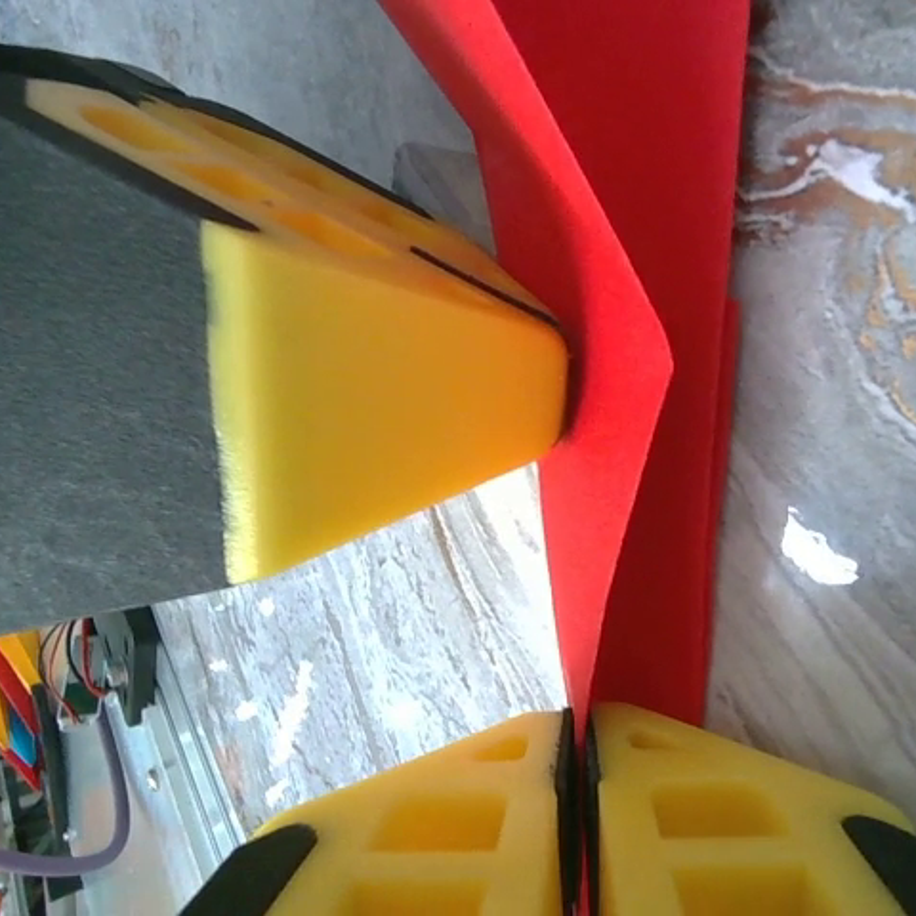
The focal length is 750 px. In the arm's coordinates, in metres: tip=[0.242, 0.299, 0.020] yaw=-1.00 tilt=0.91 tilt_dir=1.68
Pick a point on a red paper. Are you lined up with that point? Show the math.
Red paper: pixel (598, 105)
Spot straight below the gripper: (622, 722)
Error right in the picture ≈ 0.008 m (as if seen from straight overhead; perspective puts the point's pixel left of the landing spot)
Error up in the picture ≈ 0.074 m
Picture right, in the arm's axes = (cos(yaw), sin(yaw)) = (cos(-1.00), sin(-1.00)) = (0.540, -0.841)
Picture up, in the arm's axes = (-sin(yaw), cos(yaw)) = (0.841, 0.540)
Move = error right · picture right + error up · picture up = 0.008 · (0.540, -0.841) + 0.074 · (0.841, 0.540) = (0.067, 0.033) m
Goal = tip + move = (0.242, 0.299) + (0.067, 0.033) = (0.309, 0.332) m
Length of the move = √(0.067² + 0.033²) = 0.075 m
Lined up (within 0.02 m)? 0.075 ≥ 0.02, so no
